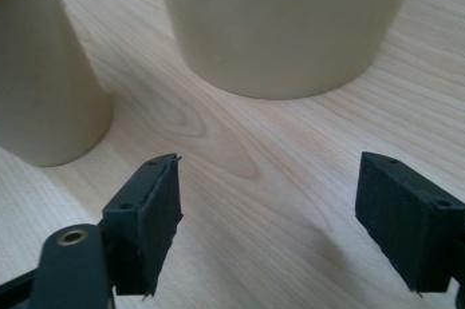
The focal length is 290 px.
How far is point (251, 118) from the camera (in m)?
0.155
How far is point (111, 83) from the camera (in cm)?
17.5
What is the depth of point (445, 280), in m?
0.069
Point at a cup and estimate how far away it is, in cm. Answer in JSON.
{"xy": [276, 44], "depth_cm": 13.0}
